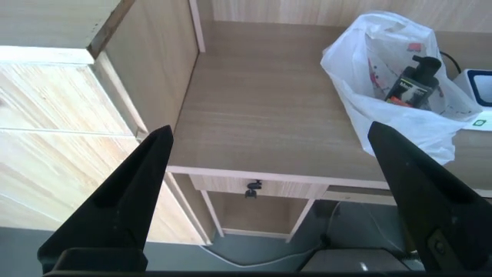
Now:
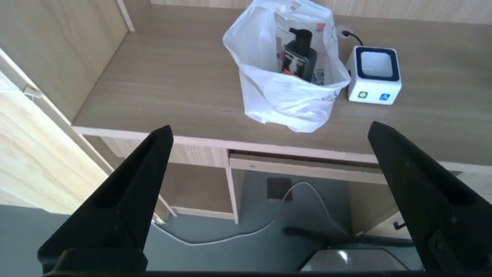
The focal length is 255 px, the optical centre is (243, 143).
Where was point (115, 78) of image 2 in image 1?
[199, 106]
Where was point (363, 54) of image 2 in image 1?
[475, 78]
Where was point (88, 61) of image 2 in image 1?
[175, 91]
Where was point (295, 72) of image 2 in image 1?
[408, 101]
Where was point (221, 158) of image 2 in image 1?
[316, 191]
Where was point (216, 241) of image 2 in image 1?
[268, 262]
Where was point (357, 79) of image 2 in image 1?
[477, 107]
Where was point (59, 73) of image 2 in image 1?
[159, 110]
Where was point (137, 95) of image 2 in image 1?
[229, 126]
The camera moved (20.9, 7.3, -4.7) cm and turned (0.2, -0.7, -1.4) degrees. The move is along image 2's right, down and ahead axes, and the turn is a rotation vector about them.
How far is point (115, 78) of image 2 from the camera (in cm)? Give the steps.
In image 1: (199, 106)
Lens distortion: small
Corrected for the turn = (199, 106) rotated by (-0.2, 0.7, 1.4) degrees = (203, 106)
Parallax in x = 203 - 115 = 88 px
Pixels from centre = 203 - 243 = -40 px
Depth = (focal length × move right - pixels from centre × move ahead) / parallax = (255 × 20.9 - (-40) × (-4.7)) / 88 = (5329.5 - 188) / 88 = 5141.5 / 88 = 58.4 cm
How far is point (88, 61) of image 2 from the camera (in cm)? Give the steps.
In image 1: (175, 91)
Lens distortion: small
Corrected for the turn = (175, 91) rotated by (-0.2, 0.7, 1.4) degrees = (180, 90)
Parallax in x = 180 - 88 = 92 px
Pixels from centre = 180 - 243 = -63 px
Depth = (focal length × move right - pixels from centre × move ahead) / parallax = (255 × 20.9 - (-63) × (-4.7)) / 92 = (5329.5 - 296.1) / 92 = 5033.4 / 92 = 54.7 cm
